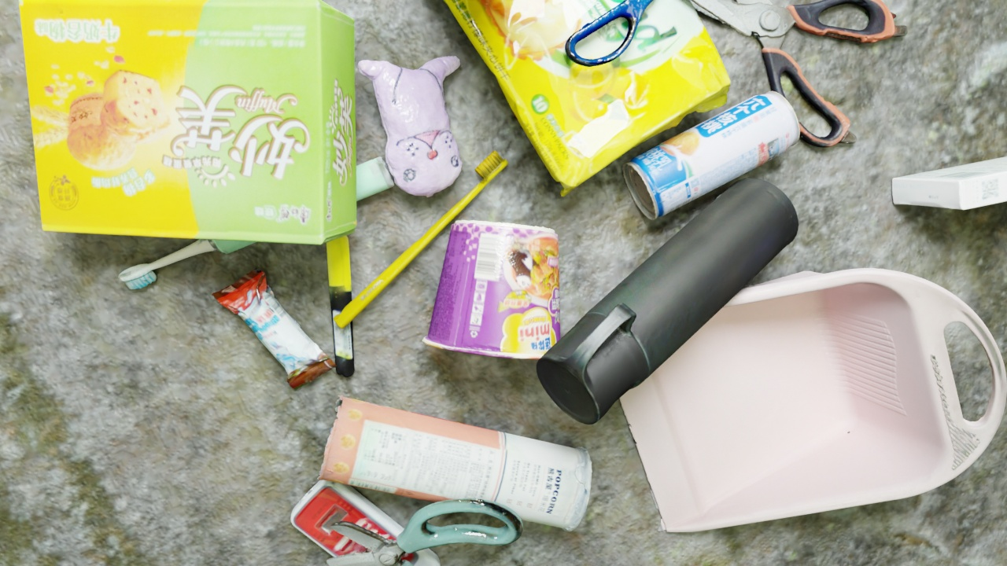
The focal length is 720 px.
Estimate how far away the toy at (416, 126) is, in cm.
56.2
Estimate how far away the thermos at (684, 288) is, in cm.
54.0
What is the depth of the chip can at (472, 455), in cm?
59.8
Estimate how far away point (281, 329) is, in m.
0.57
